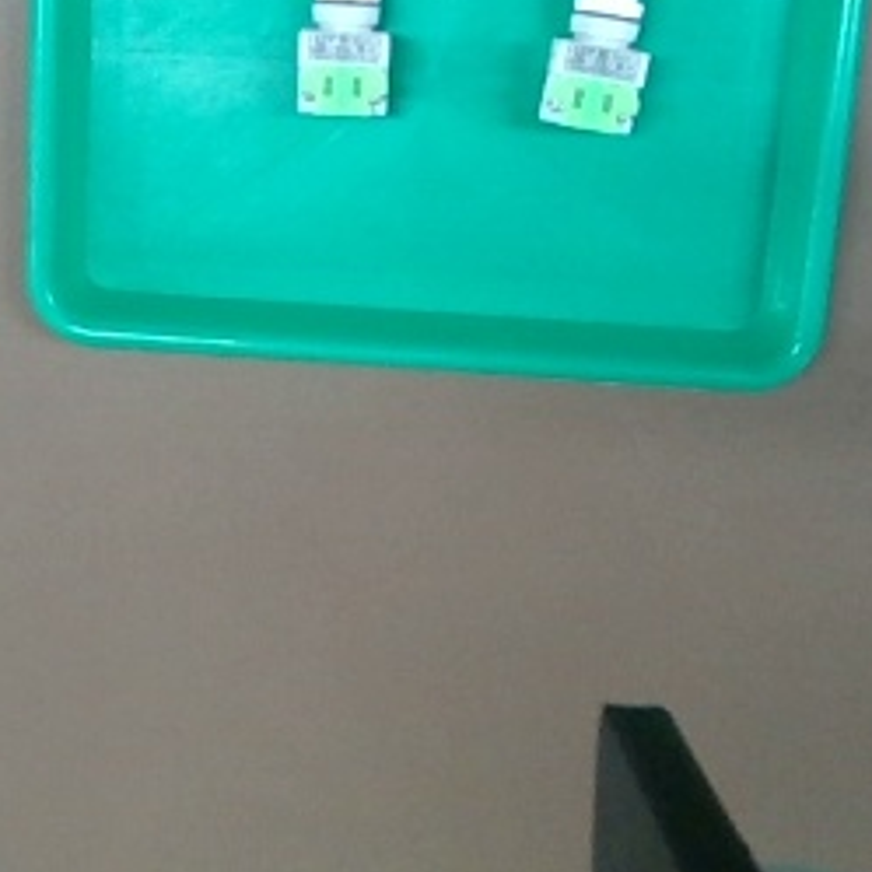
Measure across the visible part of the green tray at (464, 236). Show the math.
Physical size ≈ 33.5 cm
Opposite edges: (37, 44), (852, 78)
Apparent size = sqrt((852 - 37)^2 + (78 - 44)^2) = 816 px
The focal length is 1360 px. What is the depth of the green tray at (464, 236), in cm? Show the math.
Depth = focal length * physical size / apparent size = 1360 * 33.5 / 816 = 55.8 cm
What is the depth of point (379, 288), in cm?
60.0
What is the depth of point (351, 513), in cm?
62.2
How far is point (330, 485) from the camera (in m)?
0.620
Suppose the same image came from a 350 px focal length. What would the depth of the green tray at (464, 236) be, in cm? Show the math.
Depth = focal length * physical size / apparent size = 350 * 33.5 / 816 = 14.4 cm
